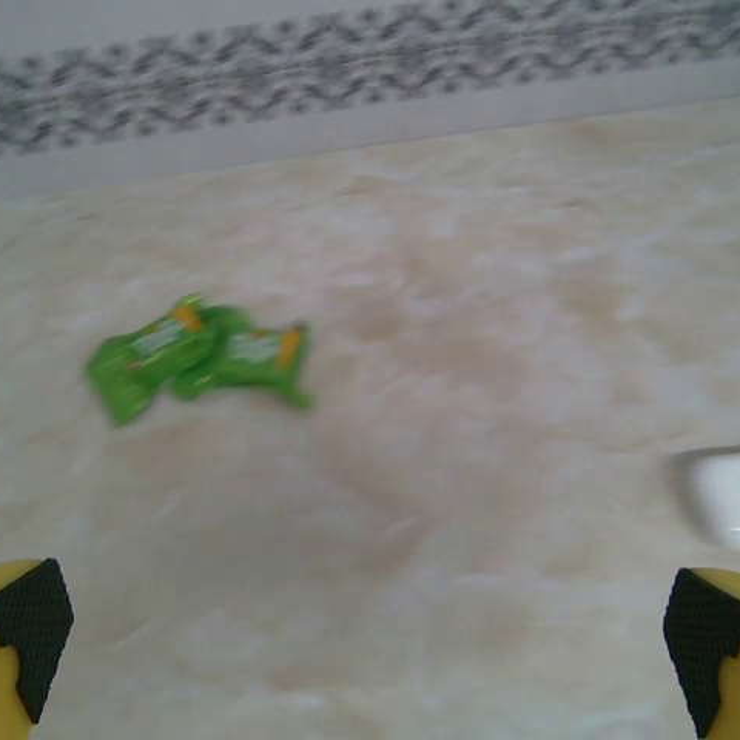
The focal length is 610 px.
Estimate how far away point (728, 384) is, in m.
0.326
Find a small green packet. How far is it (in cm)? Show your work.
Location: (258, 358)
Edge pixels: (180, 373), (301, 365)
Span in the image = sqrt((301 - 180)^2 + (373 - 365)^2) = 121 px
Actual span ≈ 7.0 cm
Depth = focal length * actual span / span in the image = 610 * 7.0 / 121 = 35.3 cm
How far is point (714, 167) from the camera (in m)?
0.449
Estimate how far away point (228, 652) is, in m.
0.260
